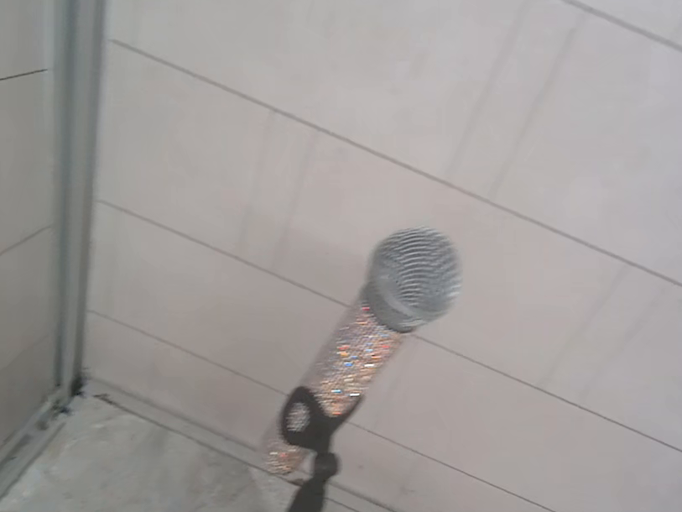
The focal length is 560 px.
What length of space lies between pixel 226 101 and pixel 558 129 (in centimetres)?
26.2

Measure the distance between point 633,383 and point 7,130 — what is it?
534mm

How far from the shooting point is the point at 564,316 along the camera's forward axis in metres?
0.505

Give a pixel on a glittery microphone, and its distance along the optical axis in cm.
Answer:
(394, 326), 33.3 cm

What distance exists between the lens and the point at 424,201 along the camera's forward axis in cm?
49.1

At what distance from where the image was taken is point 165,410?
0.580m

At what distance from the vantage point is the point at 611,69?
43.8cm

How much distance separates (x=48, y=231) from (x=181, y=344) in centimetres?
17.3

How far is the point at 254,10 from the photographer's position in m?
0.461

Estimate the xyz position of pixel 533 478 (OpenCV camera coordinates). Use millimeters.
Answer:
(197, 217, 561)

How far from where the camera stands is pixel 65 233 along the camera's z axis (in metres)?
0.483

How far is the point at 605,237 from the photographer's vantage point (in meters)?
0.477

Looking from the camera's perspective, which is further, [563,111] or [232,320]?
[232,320]

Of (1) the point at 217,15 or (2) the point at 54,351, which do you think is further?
(2) the point at 54,351

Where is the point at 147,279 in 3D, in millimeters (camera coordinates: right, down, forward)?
(-194, 25, 553)

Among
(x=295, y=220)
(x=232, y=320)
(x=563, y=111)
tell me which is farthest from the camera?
(x=232, y=320)

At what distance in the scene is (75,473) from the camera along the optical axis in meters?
0.481

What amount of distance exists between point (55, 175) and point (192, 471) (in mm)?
279
